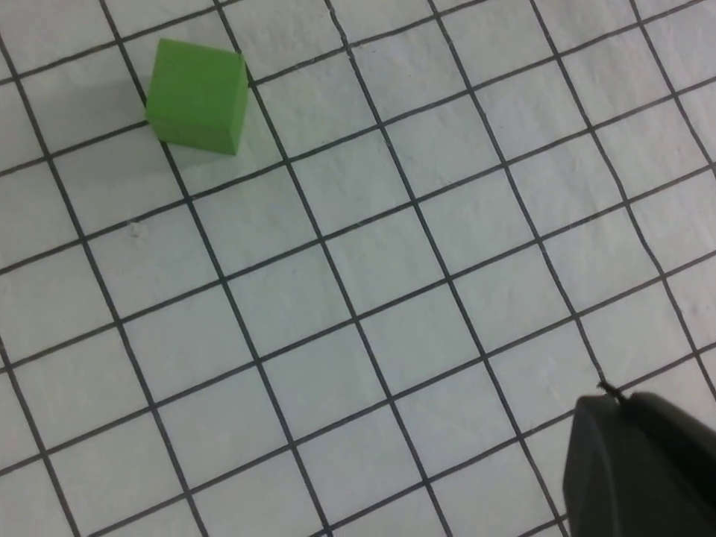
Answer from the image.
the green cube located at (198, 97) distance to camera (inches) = 11.0
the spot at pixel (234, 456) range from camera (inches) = 11.5
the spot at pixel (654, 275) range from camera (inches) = 13.1
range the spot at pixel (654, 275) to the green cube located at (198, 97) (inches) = 9.0
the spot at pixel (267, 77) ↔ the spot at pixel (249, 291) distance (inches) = 4.0
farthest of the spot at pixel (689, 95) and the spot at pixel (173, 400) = spot at pixel (689, 95)
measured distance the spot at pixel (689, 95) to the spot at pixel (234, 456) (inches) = 11.3
